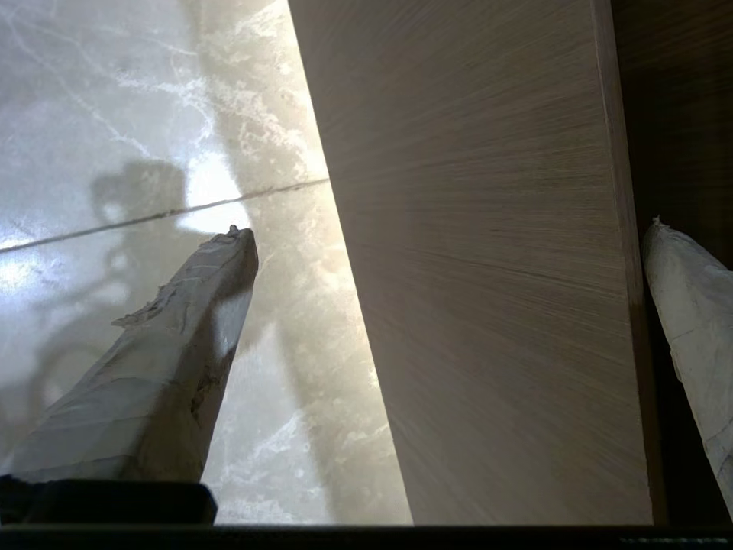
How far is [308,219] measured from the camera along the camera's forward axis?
531mm

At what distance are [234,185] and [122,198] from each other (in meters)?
0.100

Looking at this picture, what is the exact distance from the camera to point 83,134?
463 millimetres

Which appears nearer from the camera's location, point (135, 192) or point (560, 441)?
point (560, 441)

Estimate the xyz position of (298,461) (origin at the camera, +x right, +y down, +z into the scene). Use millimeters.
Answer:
(-74, 206, 558)

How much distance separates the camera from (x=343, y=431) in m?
0.571

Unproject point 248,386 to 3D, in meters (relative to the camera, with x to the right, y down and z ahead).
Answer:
(-0.123, 0.116, 0.532)

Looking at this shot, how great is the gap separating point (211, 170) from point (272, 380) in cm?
22.4

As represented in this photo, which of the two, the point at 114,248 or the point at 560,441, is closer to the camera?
the point at 560,441

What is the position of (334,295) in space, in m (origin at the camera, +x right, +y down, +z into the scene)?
(-0.034, 0.022, 0.549)

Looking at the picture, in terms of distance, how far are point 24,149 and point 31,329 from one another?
159mm

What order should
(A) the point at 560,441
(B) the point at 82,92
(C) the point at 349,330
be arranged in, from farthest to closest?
(C) the point at 349,330 > (B) the point at 82,92 > (A) the point at 560,441

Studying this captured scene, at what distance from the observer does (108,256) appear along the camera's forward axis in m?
0.481

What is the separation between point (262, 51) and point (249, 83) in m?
0.035

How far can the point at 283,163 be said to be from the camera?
517 mm

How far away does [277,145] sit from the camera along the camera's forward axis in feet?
1.685

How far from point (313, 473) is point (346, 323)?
17.4cm

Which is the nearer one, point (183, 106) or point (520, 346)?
point (520, 346)

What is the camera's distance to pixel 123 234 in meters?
0.482

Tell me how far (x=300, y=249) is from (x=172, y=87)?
0.634ft

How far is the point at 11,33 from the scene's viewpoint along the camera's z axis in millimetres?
441

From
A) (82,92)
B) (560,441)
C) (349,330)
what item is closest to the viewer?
(560,441)

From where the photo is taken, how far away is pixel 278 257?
1.726 feet
